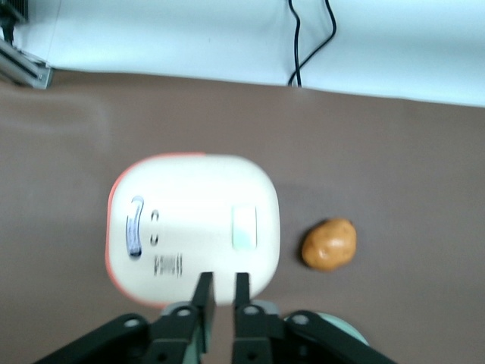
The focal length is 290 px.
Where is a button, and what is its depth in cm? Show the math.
Position in the image: (244, 228)
Edges: (244, 205), (244, 249)
Apparent size = 249 − 205 = 44 px
Physical size ≈ 4.7 cm
Depth = focal length × physical size ÷ apparent size = 290 × 4.7 ÷ 44 = 31.0 cm
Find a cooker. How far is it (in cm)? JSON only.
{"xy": [193, 228], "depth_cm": 30.9}
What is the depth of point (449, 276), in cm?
47.9
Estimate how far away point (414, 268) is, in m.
0.48
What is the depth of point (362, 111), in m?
0.52
